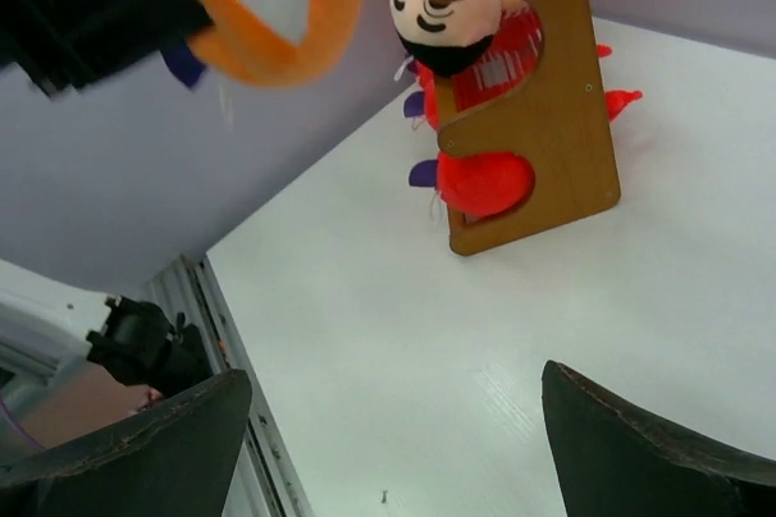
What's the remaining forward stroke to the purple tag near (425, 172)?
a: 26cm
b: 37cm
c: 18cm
b

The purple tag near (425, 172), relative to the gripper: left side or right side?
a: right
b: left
a

